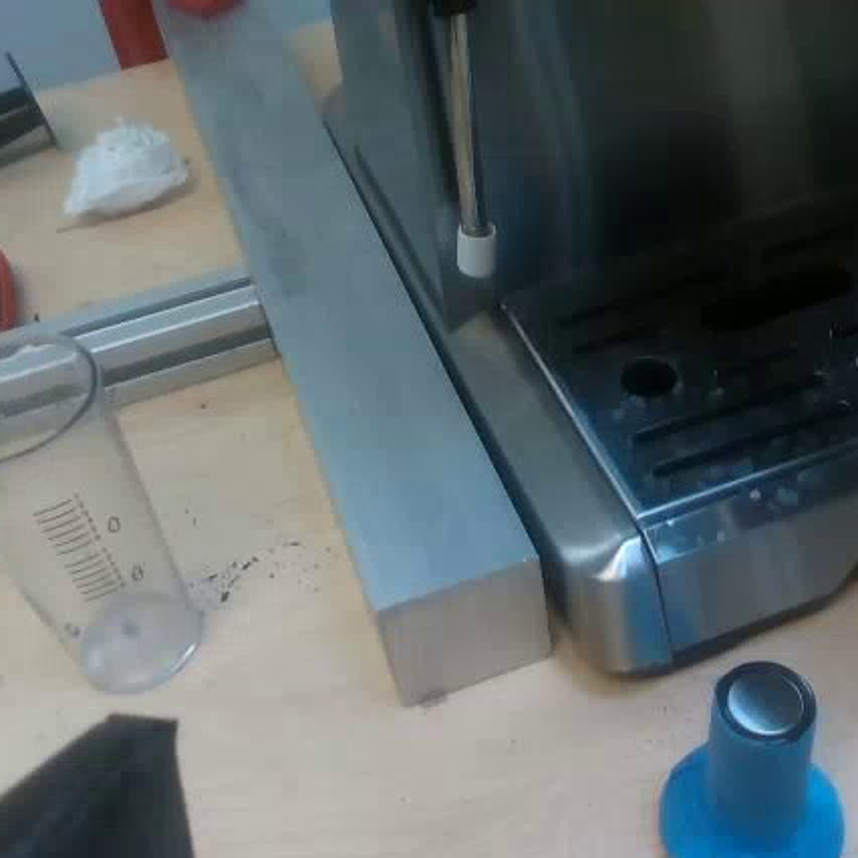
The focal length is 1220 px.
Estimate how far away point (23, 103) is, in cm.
59.5
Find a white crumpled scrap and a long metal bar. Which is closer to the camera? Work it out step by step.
White crumpled scrap: at (123, 166), depth ≈ 55.8 cm
Long metal bar: at (367, 423), depth ≈ 39.6 cm
Compare the depths: 39.6 < 55.8
Closer to the camera: long metal bar
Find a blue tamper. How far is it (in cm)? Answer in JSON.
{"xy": [750, 790], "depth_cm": 30.6}
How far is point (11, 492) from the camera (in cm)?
31.7
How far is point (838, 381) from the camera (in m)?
0.385
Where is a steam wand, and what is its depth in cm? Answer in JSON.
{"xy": [464, 139], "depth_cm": 37.1}
